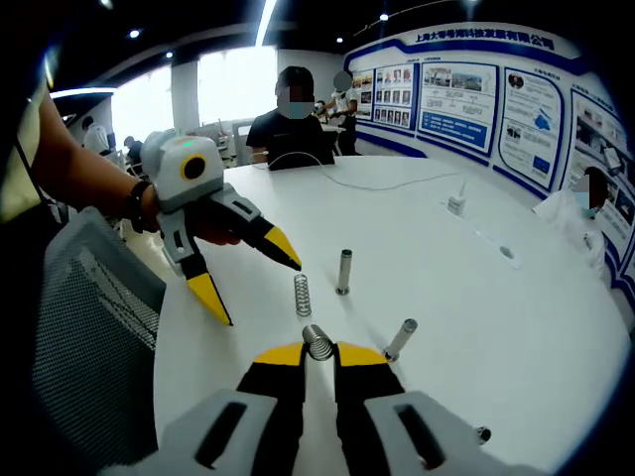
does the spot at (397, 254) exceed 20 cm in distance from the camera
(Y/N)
Y
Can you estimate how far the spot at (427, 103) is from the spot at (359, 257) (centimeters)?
~287.4 cm
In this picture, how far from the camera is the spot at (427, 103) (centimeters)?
~201.5 cm
